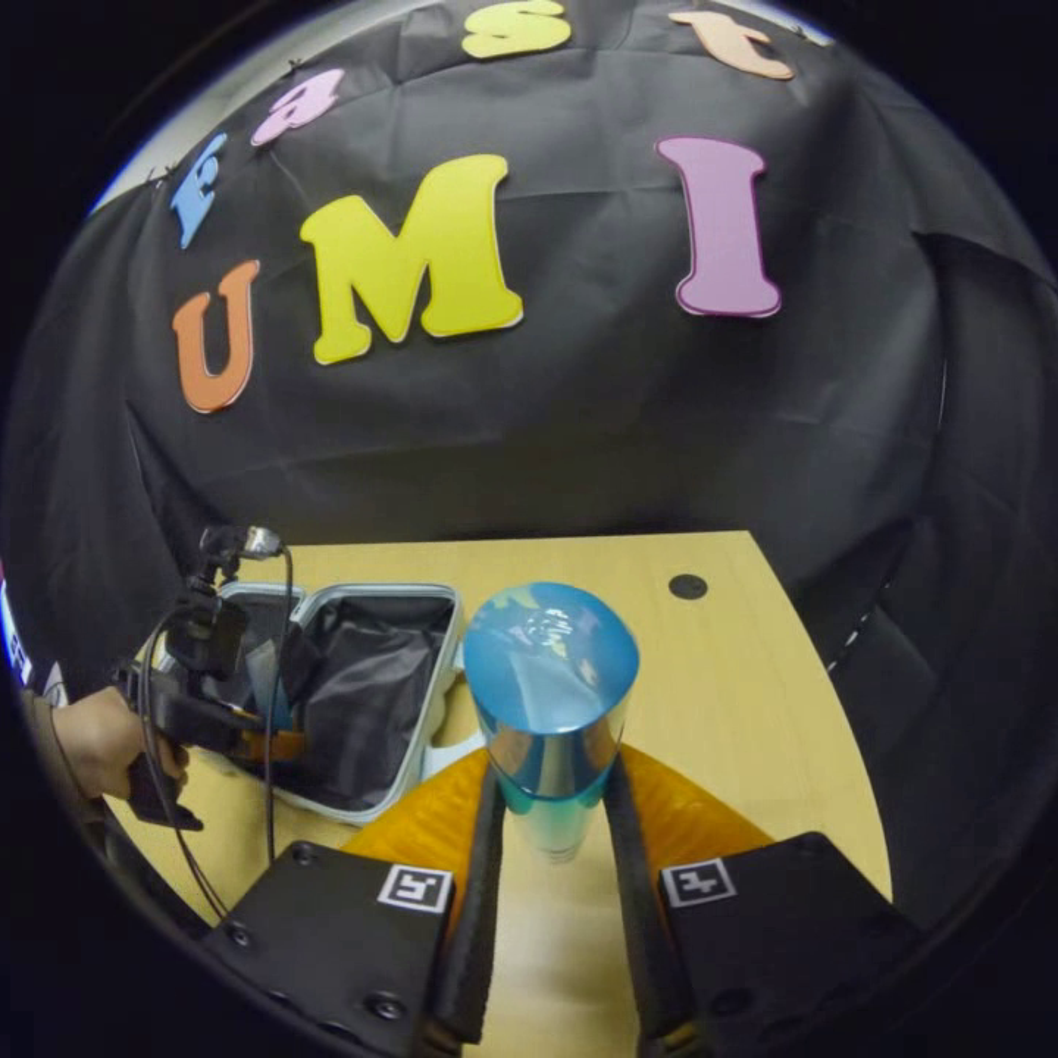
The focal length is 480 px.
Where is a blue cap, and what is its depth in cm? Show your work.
Location: (554, 659)
Edges: (476, 710), (638, 664)
Size in pixels = sqrt((638 - 476)^2 + (710 - 664)^2) = 168 px
Actual size: about 3.1 cm
Distance = focal length * actual size / size in pixels = 480 * 3.1 / 168 = 8.9 cm
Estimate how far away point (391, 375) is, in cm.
66.5
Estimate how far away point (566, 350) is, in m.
0.622
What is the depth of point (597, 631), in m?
0.089
